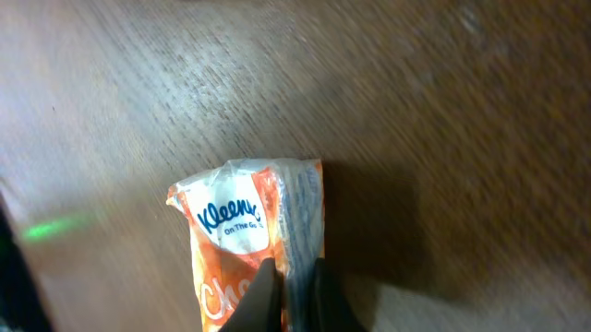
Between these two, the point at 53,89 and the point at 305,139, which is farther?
the point at 53,89

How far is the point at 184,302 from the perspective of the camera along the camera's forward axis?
0.159 metres

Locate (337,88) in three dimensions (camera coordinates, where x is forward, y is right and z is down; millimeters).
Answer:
(88, 13, -22)

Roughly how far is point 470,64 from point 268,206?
0.062 meters

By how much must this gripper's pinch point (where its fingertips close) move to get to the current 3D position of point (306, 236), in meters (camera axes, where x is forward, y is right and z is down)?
(-0.011, 0.004, -0.015)

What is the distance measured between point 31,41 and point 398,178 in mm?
265

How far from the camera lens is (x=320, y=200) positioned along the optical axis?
9.0cm

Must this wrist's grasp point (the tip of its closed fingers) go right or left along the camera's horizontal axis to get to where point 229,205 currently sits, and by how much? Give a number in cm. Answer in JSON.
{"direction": "left", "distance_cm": 2.0}

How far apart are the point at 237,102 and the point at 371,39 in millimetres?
53

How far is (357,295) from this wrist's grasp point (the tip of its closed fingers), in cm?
2.3

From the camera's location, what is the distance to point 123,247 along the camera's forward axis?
189mm

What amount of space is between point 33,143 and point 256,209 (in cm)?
26.3

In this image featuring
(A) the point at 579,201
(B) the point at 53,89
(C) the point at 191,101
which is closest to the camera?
(A) the point at 579,201

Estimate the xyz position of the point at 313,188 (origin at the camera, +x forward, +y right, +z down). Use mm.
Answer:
(88, 6, 7)

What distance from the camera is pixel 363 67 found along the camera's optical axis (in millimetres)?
83

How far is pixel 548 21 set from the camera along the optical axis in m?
0.060

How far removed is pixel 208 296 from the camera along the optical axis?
0.332 feet

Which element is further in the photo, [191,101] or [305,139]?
[191,101]

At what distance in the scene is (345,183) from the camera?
0.303 feet

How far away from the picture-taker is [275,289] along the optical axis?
0.242 ft

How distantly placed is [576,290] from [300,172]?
0.224 ft

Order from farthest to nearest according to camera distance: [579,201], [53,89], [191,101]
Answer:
[53,89], [191,101], [579,201]

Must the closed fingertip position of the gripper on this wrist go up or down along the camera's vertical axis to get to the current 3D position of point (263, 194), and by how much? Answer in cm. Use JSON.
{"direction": "up", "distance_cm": 2.6}

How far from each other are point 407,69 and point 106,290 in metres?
0.248

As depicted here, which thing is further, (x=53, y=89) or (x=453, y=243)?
(x=53, y=89)

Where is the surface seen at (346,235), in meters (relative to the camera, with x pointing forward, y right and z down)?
(0.096, 0.017, 0.023)

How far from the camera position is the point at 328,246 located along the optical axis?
10.0 centimetres
